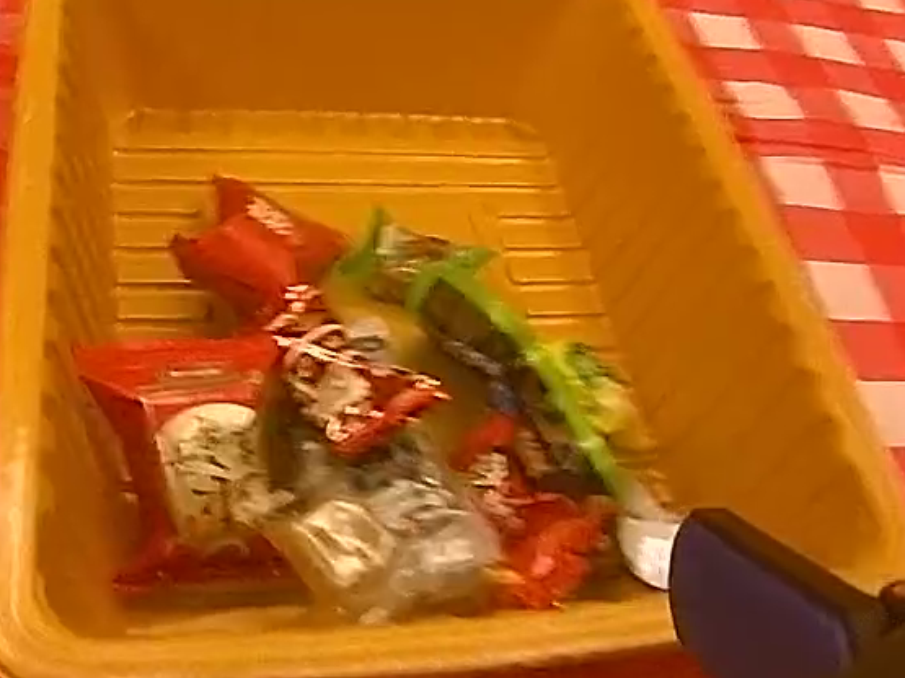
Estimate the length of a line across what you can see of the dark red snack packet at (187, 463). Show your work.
True size ~ 6.2 cm
Edges: (174, 337), (199, 579)
Size in the image = sqrt((199 - 174)**2 + (579 - 337)**2) = 243 px
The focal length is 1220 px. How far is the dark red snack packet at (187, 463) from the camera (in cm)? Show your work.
Depth = focal length * true size / size in the image = 1220 * 6.2 / 243 = 31.1 cm
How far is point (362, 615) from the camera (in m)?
0.274
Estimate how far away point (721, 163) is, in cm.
35.4
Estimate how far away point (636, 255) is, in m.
0.383
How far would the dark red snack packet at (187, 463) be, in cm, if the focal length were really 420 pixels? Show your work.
Depth = focal length * true size / size in the image = 420 * 6.2 / 243 = 10.7 cm
